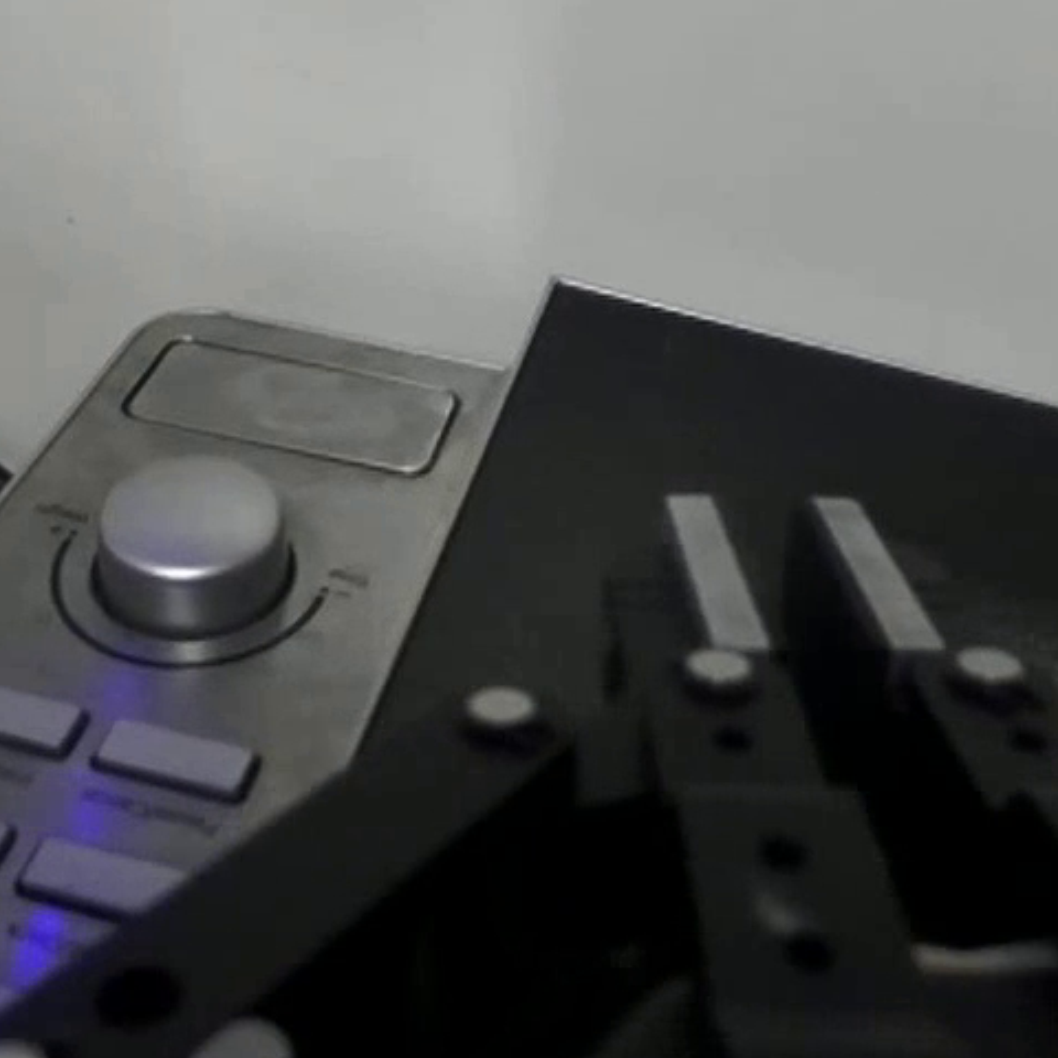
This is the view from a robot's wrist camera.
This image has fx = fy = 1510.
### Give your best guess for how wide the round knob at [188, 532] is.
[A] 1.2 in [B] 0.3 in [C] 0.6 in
[A]

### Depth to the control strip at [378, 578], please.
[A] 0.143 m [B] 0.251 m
[B]

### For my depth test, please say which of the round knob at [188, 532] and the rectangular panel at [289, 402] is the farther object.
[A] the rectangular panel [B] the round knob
[A]

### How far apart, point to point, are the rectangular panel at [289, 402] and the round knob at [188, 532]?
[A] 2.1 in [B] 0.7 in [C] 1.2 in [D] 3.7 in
[A]

